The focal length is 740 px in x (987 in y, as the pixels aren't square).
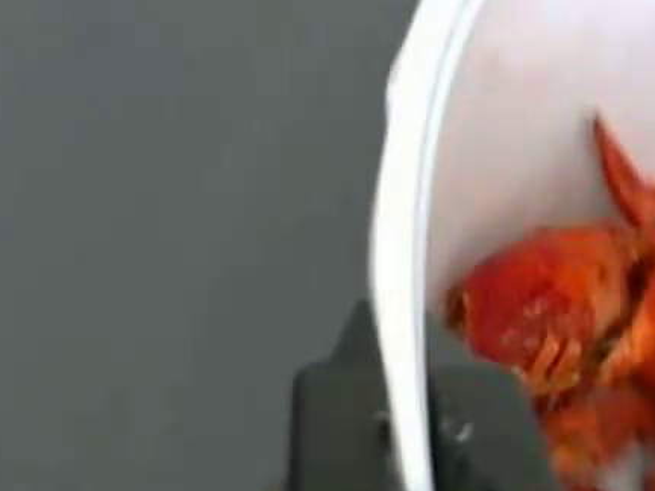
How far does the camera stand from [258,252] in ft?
0.684

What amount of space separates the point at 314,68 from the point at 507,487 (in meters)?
0.159

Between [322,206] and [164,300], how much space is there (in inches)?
2.07

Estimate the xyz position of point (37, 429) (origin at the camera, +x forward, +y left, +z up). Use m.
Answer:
(0.171, 0.069, -0.033)

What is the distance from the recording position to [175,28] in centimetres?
24.1

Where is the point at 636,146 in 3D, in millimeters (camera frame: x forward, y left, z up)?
(222, -92, 22)

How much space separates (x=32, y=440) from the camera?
0.558 feet

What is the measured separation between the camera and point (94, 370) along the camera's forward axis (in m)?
0.182

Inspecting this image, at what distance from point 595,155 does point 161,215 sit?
12.6 cm

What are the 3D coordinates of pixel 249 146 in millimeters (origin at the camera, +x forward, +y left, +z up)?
(225, 23, 22)

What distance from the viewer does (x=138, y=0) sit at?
0.798ft

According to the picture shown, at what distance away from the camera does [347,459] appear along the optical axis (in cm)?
10.8

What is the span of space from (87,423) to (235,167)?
0.074 m

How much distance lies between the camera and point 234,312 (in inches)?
7.79

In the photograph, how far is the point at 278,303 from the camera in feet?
0.663

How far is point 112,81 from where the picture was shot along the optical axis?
22.6 cm
